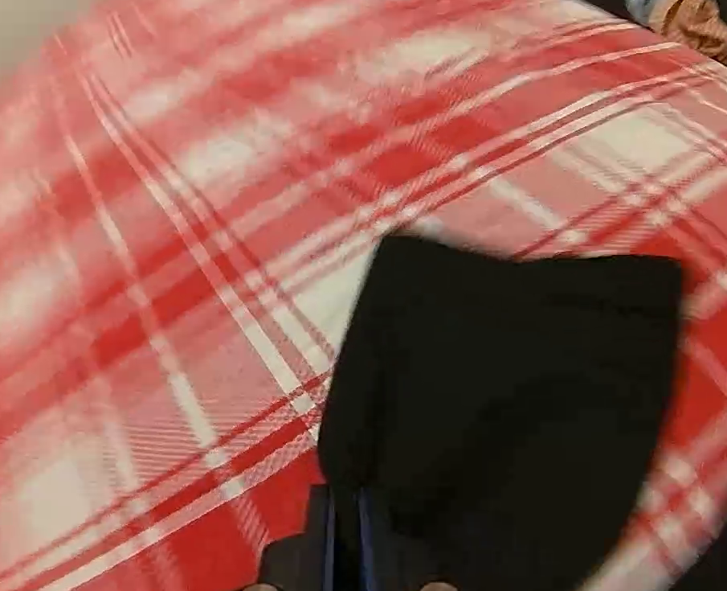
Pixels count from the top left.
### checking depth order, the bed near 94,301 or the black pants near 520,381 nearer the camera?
The black pants

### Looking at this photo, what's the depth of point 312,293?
Approx. 21.5 centimetres

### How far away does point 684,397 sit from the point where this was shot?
Approx. 14.8 centimetres

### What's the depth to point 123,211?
Approx. 30.8 centimetres

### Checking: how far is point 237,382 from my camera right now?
Approx. 19.7 centimetres

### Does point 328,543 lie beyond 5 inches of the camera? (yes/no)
No

